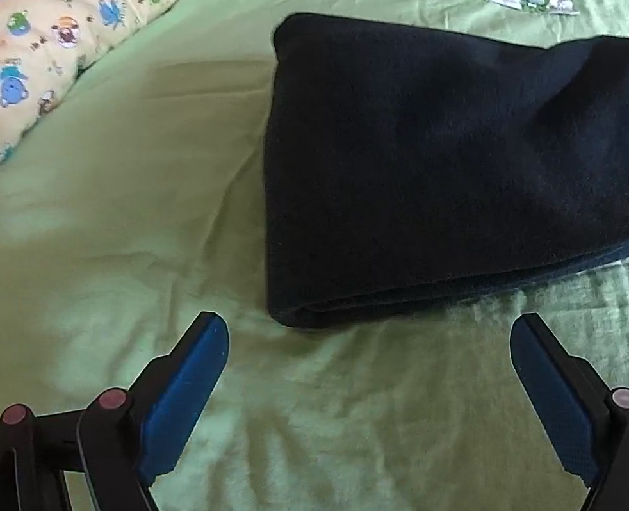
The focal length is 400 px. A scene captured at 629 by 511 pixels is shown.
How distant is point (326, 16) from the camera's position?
7.11 inches

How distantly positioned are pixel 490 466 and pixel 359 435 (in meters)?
0.052

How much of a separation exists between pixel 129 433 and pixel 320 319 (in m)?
0.107

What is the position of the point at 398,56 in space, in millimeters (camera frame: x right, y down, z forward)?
(38, -93, 165)

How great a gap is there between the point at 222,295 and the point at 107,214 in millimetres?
97

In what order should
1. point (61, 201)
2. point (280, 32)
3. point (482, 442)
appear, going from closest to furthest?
point (482, 442)
point (280, 32)
point (61, 201)

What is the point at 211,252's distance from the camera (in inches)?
7.59

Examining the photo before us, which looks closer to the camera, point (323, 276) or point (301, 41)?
point (323, 276)

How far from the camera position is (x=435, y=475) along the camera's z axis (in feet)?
0.411

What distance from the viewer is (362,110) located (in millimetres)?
160

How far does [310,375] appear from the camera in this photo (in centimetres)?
15.5

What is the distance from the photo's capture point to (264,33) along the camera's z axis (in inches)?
12.48

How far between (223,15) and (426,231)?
0.346 m

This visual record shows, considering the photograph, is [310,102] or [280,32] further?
[280,32]

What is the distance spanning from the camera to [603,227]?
0.450 ft

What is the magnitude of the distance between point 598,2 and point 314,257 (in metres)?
0.482

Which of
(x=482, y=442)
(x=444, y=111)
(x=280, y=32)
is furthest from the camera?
(x=280, y=32)

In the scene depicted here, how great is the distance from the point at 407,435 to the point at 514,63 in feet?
0.591

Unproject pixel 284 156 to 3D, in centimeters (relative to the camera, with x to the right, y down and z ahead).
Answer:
(-1.3, -4.0, 15.8)

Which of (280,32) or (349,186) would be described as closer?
(349,186)

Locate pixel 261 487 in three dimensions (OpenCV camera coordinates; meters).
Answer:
(-0.022, 0.088, 0.130)

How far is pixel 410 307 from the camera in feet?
0.551

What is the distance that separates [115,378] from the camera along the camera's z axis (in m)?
0.158
